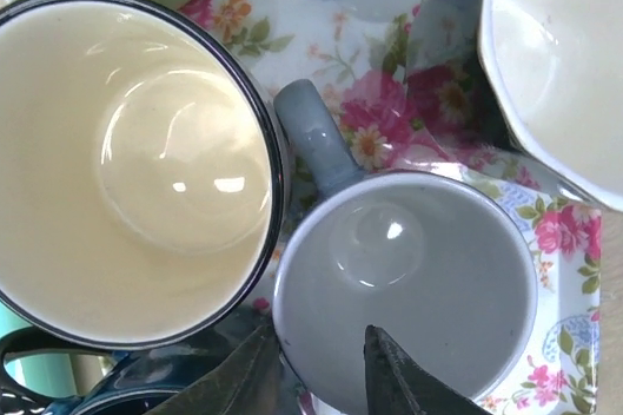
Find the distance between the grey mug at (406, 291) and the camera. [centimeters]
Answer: 20.0
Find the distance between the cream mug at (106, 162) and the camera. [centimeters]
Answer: 20.4
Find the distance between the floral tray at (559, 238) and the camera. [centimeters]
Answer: 22.0
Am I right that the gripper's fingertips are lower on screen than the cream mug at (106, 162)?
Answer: yes
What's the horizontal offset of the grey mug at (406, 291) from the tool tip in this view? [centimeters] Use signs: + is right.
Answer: +3.3
